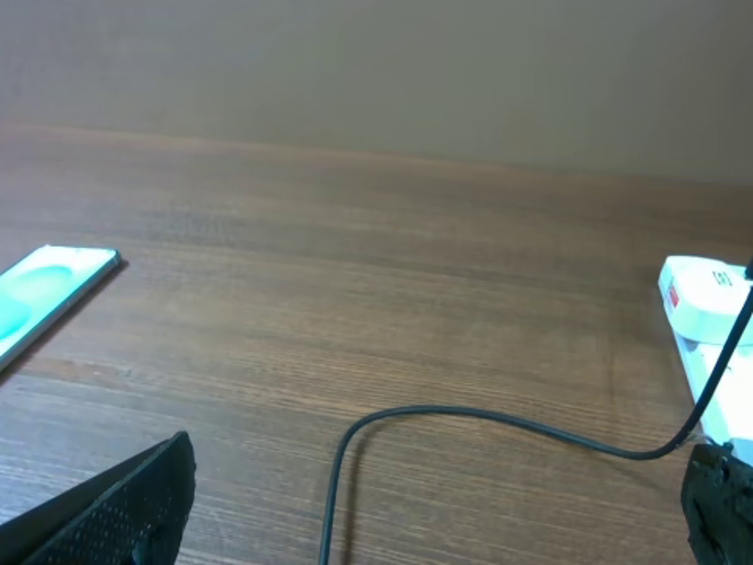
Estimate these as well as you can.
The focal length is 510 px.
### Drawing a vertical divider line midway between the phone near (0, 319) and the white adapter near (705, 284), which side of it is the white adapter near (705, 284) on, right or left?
Right

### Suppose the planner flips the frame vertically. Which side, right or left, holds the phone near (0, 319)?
Left

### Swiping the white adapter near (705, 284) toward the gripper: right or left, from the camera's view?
Left

